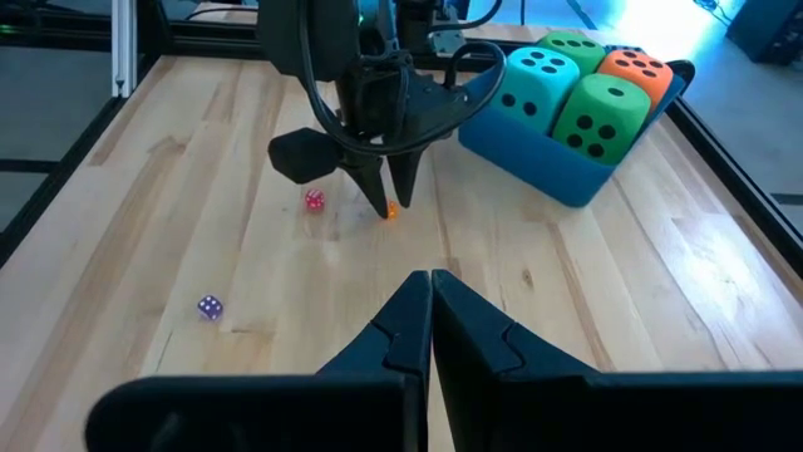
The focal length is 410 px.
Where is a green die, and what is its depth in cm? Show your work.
Position in the image: (600, 119)
Edge pixels: (569, 99), (636, 133)
Size in pixels = √((636 - 569)² + (133 - 99)²) = 75 px
Actual size ≈ 7.7 cm
Depth = focal length × actual size / size in pixels = 410 × 7.7 / 75 = 42.1 cm
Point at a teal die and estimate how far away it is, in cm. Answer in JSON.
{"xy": [542, 75], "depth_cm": 44.7}
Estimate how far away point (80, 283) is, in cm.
32.8
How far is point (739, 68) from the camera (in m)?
2.78
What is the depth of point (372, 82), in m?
0.31
